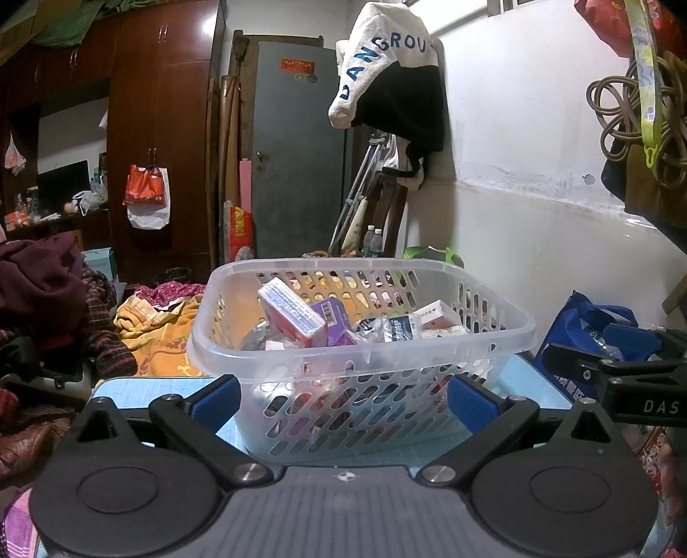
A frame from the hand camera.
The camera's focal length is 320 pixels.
Query: Which one's nearer, the point at (493, 363) or the point at (194, 97)?
Result: point at (493, 363)
Query: Locate a grey door with one point.
Result: (296, 150)
Query: Does the camera see the point at (472, 171) from a shorter distance than the point at (497, 386)? (yes/no)
Result: no
